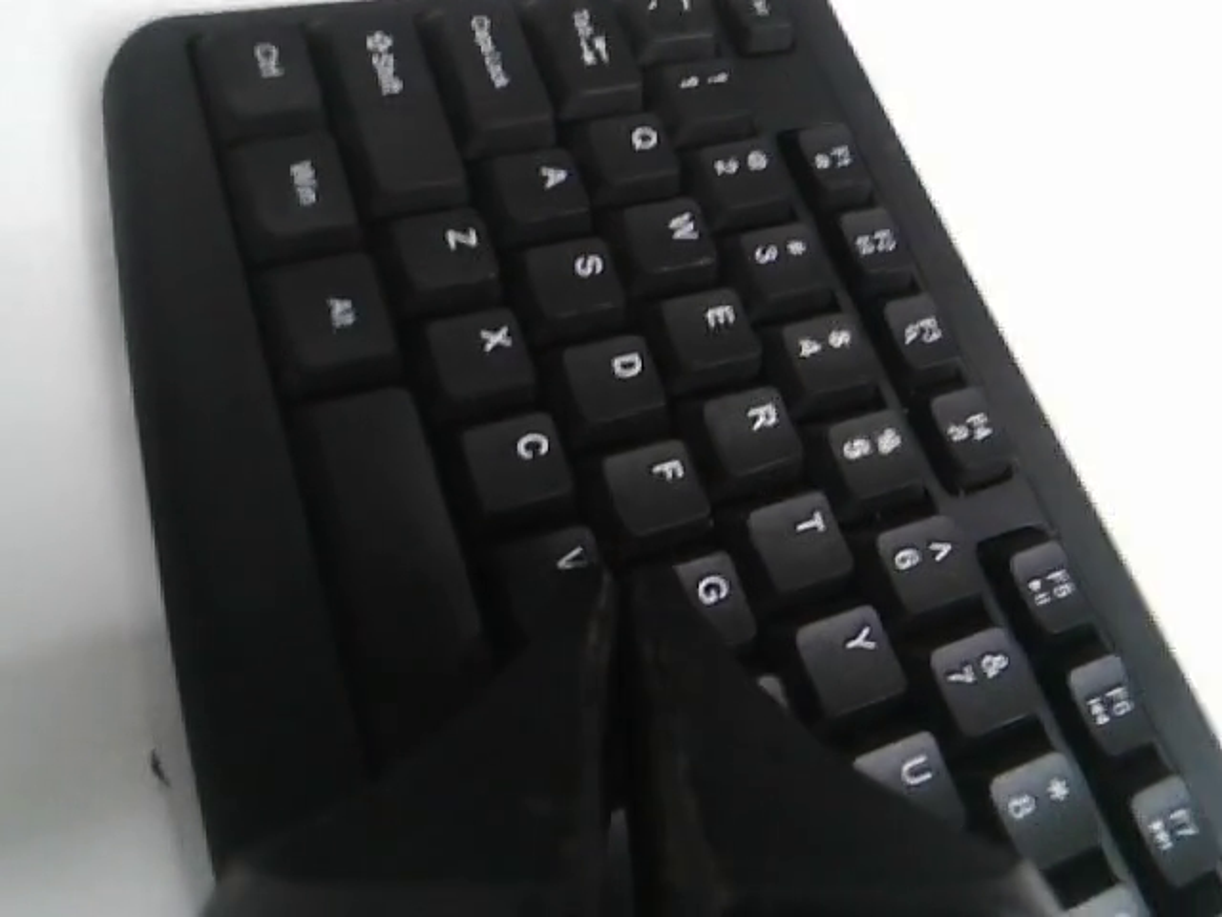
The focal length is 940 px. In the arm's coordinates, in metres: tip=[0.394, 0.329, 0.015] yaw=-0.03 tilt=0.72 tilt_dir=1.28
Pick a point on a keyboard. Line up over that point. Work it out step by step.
Keyboard: pixel (382, 478)
Where the gripper would land: (600, 688)
Gap right in the picture ≈ -0.032 m
Gap up in the picture ≈ 0.029 m
Picture right, in the arm's axes = (cos(yaw), sin(yaw)) = (cos(-0.03), sin(-0.03)) = (1.000, -0.030)
Picture up, in the arm's axes = (-sin(yaw), cos(yaw)) = (0.030, 1.000)
Move = gap right × picture right + gap up × picture up = -0.032 × (1.000, -0.030) + 0.029 × (0.030, 1.000) = (-0.031, 0.030) m
Goal = tip + move = (0.394, 0.329) + (-0.031, 0.030) = (0.363, 0.359) m
Distance to move = √((-0.031)² + 0.030²) = 0.043 m
Lined up before moving (within 0.02 m)? 0.043 ≥ 0.02, so no
